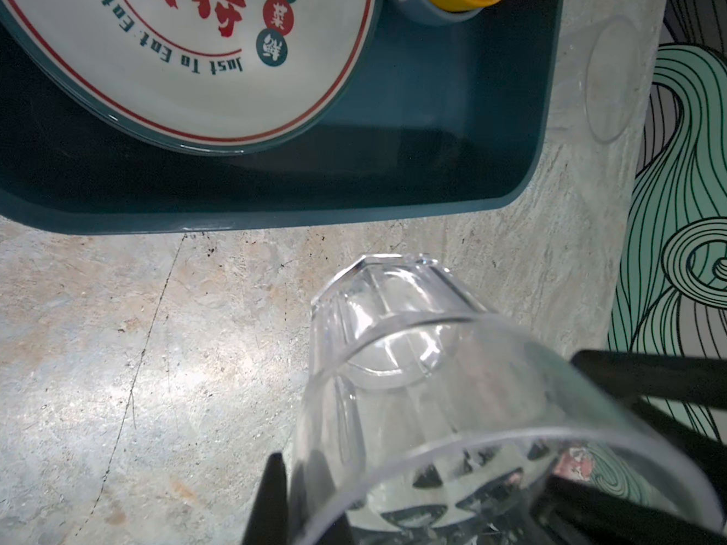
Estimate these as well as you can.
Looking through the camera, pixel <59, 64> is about 12.5 centimeters away.
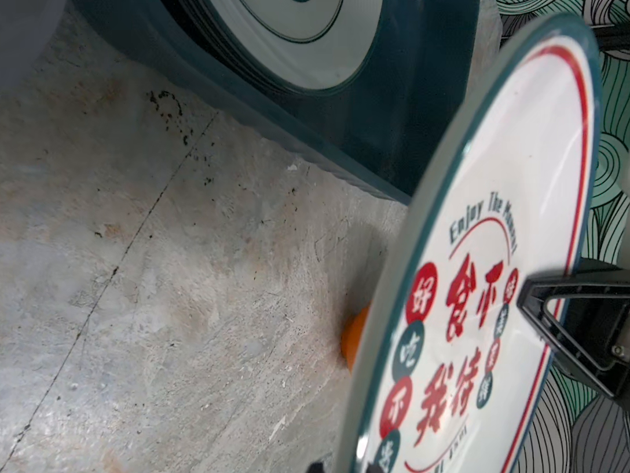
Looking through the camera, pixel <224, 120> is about 25.2 centimeters away.
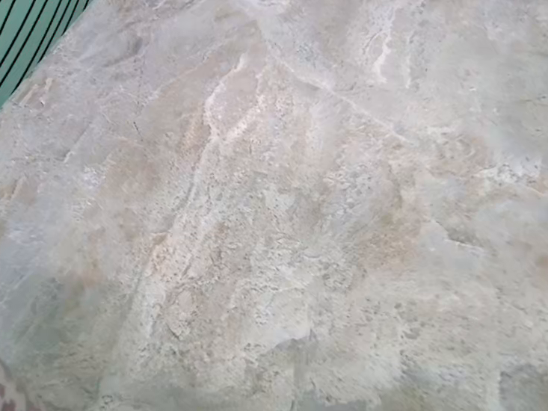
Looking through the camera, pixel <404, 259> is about 21.0 centimeters away.
